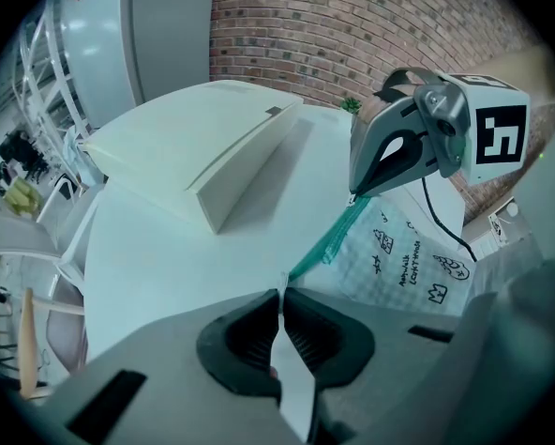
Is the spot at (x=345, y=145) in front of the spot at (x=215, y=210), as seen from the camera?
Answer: No.
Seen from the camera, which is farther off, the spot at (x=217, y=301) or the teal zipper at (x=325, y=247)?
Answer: teal zipper at (x=325, y=247)
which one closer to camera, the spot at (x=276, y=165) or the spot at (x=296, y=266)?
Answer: spot at (x=296, y=266)
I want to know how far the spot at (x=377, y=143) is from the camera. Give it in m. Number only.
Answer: 0.103
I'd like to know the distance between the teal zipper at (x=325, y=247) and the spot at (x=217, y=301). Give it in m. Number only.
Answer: 0.100
